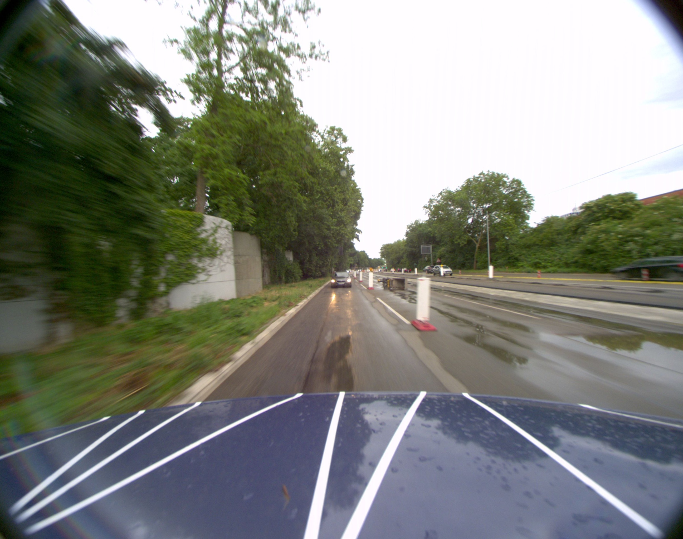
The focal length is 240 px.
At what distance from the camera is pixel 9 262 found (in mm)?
4548

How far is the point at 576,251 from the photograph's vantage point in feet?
81.9

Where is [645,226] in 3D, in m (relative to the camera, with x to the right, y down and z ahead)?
(25.59, -3.85, 20.29)

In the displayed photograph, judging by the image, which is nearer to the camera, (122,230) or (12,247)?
(122,230)

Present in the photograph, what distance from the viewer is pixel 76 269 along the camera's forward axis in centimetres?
510

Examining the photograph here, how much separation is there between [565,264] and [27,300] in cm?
3919

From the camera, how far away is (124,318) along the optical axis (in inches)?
333

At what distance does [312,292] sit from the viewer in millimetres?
15980

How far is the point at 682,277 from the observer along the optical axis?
12.6m

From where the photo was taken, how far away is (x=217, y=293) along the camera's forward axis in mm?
11007

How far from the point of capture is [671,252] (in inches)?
701

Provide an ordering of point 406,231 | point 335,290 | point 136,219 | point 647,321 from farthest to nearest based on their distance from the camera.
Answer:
1. point 406,231
2. point 335,290
3. point 647,321
4. point 136,219

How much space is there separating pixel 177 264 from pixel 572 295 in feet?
54.2

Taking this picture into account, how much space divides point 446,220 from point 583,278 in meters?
27.4

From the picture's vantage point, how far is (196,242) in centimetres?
1021

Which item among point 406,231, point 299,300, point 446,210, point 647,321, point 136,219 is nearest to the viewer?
point 136,219

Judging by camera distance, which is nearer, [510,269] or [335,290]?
[335,290]

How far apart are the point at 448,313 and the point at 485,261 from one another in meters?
40.6

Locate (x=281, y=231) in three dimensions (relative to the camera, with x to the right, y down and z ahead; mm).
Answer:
(-4164, -2729, 16258)

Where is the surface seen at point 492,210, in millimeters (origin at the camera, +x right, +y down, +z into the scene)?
(26590, -10910, 42634)

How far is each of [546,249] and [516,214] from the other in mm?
11034

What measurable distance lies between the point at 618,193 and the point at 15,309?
42.6 meters

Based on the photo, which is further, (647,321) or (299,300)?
(299,300)
